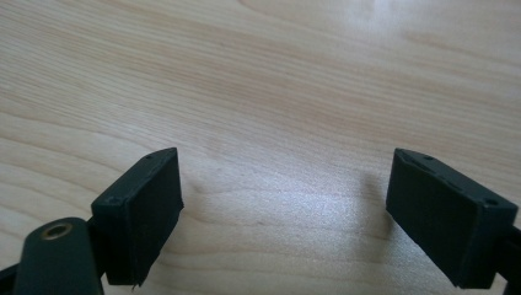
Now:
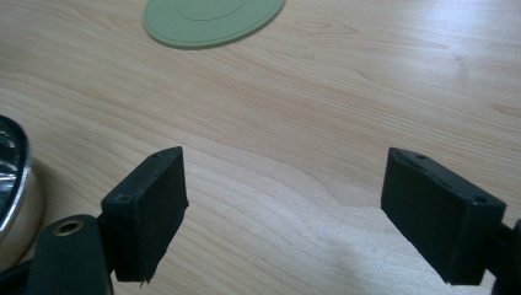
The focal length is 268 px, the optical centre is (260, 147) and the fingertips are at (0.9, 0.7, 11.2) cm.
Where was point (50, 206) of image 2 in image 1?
out of view
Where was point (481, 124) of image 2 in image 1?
[387, 59]
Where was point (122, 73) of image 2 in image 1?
out of view
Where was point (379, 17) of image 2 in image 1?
out of view
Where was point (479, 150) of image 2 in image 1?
[384, 93]
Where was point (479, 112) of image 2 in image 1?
[386, 42]
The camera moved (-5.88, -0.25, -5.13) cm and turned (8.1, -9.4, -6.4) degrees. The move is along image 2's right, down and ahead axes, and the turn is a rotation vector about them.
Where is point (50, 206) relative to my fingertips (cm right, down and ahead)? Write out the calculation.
Same point in image 1: out of view, so can't triangulate
Depth ≈ 18.8 cm
Right of the camera = (x - centre x) * depth / focal length = (50 - 260) * 18.8 / 268 = -14.7 cm
Down from the camera = (y - centre y) * depth / focal length = (206 - 147) * 18.8 / 268 = 4.1 cm
From the fingertips = (right, down, depth) - fingertips = (-14.7, 4.1, 18.8) - (0.9, 0.7, 11.2) = (-15.6, 3.4, 7.6) cm
Between the fingers? no
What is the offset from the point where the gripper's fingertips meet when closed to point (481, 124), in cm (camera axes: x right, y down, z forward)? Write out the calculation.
Same point in image 1: (387, 59)
Lens distortion: small
Without the rotation = (387, 59) rotated by (-8.1, 9.4, 6.4) degrees = (448, 111)
Shift in x = 448 - 481 = -33 px
Pixels from centre = 448 - 260 = 188 px
Depth = (focal length * move right - pixels from centre * move ahead) / shift = (268 * (-5.88) - 188 * (-5.13)) / (-33) = (-1575.84 - (-964.44)) / (-33) = -611.4 / (-33) = 18.5 cm
Right of the camera ≈ 15.4 cm
Down from the camera ≈ -1.6 cm
From the fingertips = (right, down, depth) - fingertips = (15.4, -1.6, 18.5) - (0.9, 0.7, 11.2) = (14.5, -2.3, 7.3) cm
Between the fingers? no
